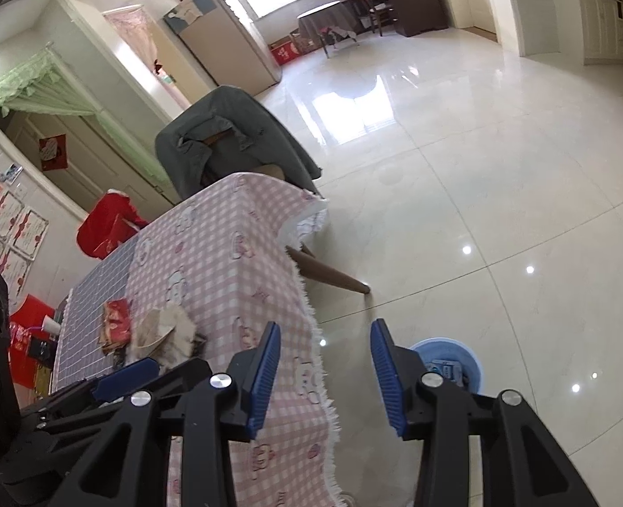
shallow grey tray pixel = Shallow grey tray not found
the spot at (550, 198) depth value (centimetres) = 85.0
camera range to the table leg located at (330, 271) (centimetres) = 82.1
